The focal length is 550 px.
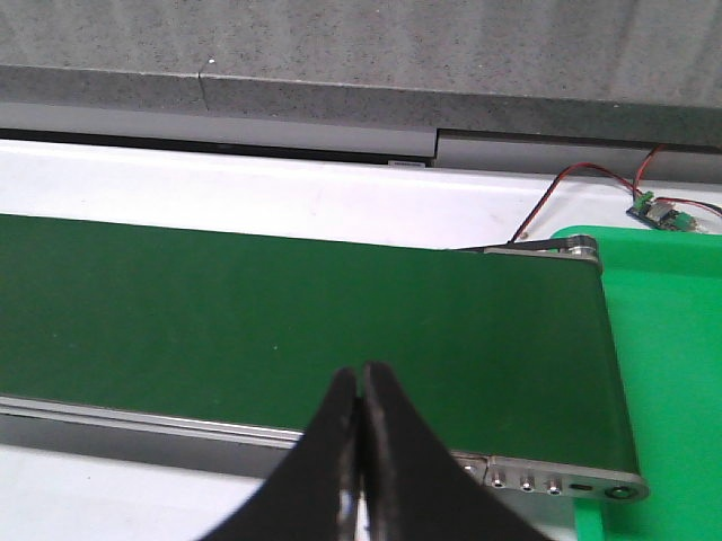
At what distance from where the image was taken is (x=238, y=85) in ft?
1.700

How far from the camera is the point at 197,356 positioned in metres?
0.336

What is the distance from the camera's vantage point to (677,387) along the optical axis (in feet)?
1.267

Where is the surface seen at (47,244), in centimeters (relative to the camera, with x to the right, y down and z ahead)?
(-22.3, -1.0, 40.4)

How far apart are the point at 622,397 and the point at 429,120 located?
0.982 feet

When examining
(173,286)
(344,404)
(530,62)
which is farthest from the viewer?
(530,62)

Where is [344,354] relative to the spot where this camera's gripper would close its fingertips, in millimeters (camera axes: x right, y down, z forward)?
(-11, 27, 219)

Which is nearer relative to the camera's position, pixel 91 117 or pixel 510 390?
pixel 510 390

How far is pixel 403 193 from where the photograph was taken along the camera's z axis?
0.541 metres

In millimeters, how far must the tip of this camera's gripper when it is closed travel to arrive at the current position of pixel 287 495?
49

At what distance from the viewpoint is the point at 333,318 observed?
0.354 metres

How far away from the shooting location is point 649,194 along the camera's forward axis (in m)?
0.510

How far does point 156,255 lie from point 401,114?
256mm

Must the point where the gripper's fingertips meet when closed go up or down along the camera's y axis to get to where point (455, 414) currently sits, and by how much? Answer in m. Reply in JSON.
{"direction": "down", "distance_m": 0.054}

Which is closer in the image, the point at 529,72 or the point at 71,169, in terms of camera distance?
the point at 529,72

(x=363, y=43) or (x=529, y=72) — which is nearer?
(x=529, y=72)

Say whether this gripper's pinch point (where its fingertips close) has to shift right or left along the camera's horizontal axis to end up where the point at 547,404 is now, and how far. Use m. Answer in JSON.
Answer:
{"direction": "right", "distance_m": 0.102}

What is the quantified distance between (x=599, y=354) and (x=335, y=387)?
275 millimetres

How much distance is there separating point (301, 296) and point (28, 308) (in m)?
0.176

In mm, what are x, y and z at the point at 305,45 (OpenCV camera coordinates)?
(-52, -212, 559)

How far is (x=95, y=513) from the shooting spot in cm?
33.7

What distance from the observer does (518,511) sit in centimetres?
33.4

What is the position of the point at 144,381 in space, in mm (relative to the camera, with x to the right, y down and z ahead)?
(-123, 72, 325)

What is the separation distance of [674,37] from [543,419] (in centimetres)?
45.4

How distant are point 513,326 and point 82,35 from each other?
1.723 ft

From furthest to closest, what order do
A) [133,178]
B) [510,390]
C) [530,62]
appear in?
[133,178] → [530,62] → [510,390]

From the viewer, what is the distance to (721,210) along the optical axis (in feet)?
1.605
